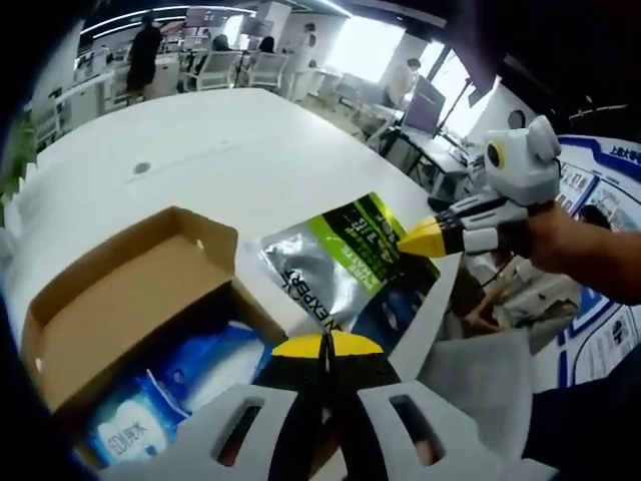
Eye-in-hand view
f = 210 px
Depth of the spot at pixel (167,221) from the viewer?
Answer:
21.9 cm
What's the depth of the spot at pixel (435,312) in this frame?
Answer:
33.2 cm
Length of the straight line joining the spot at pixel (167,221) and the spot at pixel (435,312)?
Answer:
44.7 cm
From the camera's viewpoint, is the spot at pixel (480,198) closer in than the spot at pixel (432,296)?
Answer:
Yes
